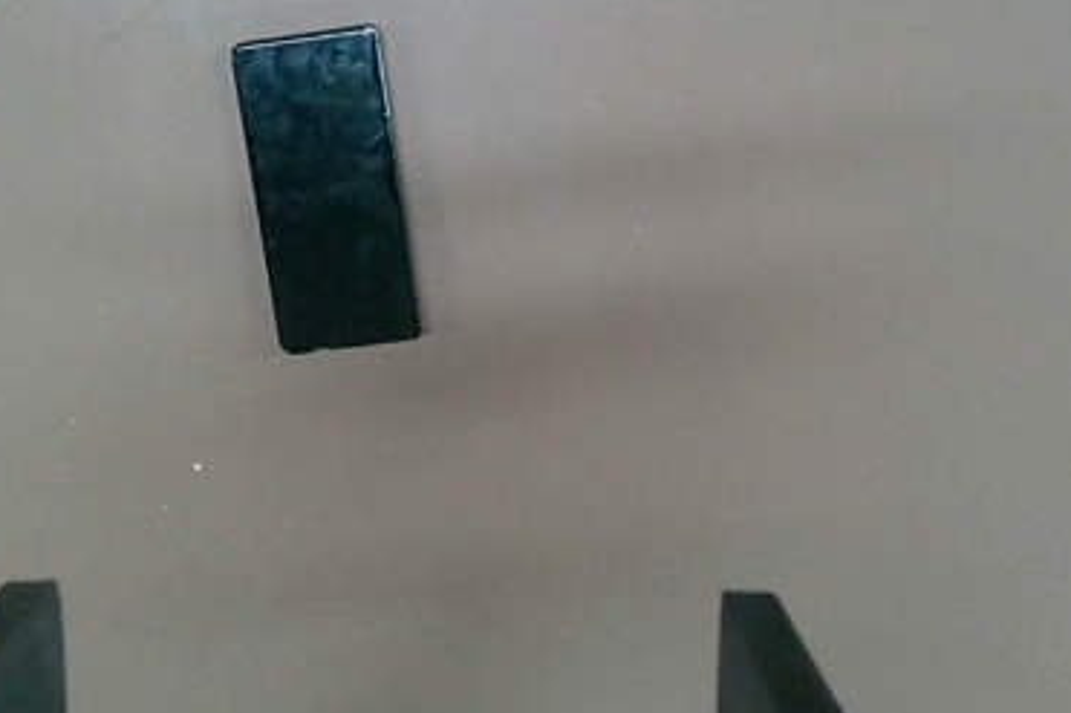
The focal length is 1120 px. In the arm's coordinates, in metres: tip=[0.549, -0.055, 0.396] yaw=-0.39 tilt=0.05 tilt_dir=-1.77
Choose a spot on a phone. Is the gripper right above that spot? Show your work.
Phone: pixel (310, 90)
Where the gripper would land: (437, 197)
Error right in the image ≈ -0.061 m
Error up in the image ≈ 0.054 m
Image right, in the arm's axes = (cos(yaw), sin(yaw)) = (cos(-0.39), sin(-0.39)) = (0.925, -0.380)
Image up, in the arm's axes = (-sin(yaw), cos(yaw)) = (0.380, 0.925)
Move = error right × image right + error up × image up = -0.061 × (0.925, -0.380) + 0.054 × (0.380, 0.925) = (-0.036, 0.073) m
Target = tip + move = (0.549, -0.055) + (-0.036, 0.073) = (0.513, 0.018) m
Distance to move = √((-0.036)² + 0.073²) = 0.081 m
Lined up (within 0.02 m)? 0.081 ≥ 0.02, so no
